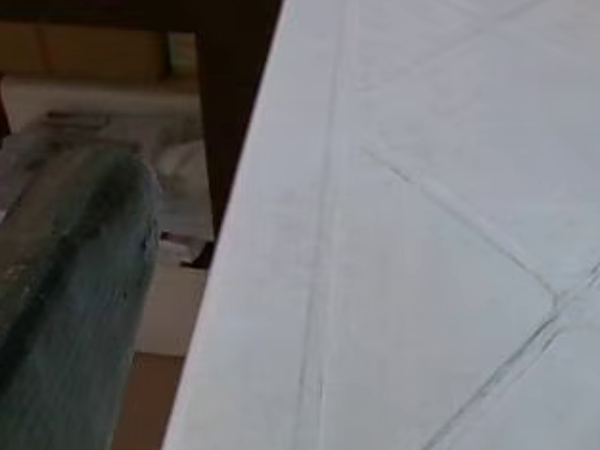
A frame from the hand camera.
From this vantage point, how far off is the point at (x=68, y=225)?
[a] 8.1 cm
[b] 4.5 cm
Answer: a
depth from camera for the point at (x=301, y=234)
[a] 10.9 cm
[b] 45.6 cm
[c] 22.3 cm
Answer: c
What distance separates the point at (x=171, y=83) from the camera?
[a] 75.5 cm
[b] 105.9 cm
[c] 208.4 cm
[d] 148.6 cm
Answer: b
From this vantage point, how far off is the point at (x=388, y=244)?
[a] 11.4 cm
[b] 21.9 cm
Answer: b
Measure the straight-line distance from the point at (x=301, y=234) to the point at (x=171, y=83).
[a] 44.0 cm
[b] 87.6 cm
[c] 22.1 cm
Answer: b
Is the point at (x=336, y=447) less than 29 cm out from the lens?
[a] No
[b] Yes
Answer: b
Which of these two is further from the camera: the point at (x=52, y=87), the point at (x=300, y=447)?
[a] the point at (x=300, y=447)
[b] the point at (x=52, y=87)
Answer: b
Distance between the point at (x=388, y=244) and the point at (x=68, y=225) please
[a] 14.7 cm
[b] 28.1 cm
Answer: a
